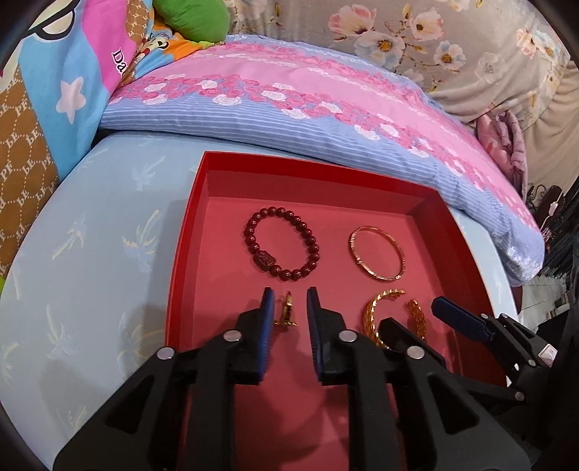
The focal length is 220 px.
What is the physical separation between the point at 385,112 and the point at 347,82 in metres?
0.167

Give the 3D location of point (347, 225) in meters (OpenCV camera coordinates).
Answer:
(0.055, -0.009, 0.205)

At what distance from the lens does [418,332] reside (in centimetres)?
15.2

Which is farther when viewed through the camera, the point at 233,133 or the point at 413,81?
the point at 413,81

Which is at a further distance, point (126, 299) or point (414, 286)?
point (414, 286)

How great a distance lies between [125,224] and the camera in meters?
0.155

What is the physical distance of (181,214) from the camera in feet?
0.573

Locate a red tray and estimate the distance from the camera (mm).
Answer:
[195, 203], 135 mm

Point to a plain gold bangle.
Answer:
[394, 246]

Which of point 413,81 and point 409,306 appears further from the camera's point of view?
point 413,81

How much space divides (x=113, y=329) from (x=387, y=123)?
45.6cm

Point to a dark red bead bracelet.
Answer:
(253, 224)

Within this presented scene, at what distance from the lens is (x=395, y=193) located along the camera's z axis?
20.7 centimetres

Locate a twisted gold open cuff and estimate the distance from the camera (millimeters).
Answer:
[370, 311], 154 millimeters

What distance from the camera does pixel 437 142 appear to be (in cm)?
37.9

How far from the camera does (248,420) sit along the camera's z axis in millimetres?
98

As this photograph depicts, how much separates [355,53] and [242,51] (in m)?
0.548

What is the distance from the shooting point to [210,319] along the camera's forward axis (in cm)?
13.1

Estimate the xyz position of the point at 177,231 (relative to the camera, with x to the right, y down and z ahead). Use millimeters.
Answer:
(-91, -3, 165)

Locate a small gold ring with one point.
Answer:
(287, 311)

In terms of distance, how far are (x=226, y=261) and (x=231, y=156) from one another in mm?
79

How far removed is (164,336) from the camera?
118 millimetres
